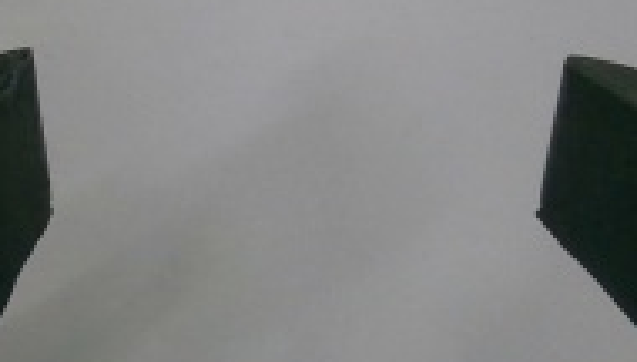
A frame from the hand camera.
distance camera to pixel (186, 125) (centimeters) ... 15.7
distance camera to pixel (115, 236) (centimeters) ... 14.2
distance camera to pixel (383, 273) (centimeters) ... 15.7
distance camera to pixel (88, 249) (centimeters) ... 14.0
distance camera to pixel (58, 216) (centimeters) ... 14.0
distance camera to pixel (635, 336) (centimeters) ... 16.9
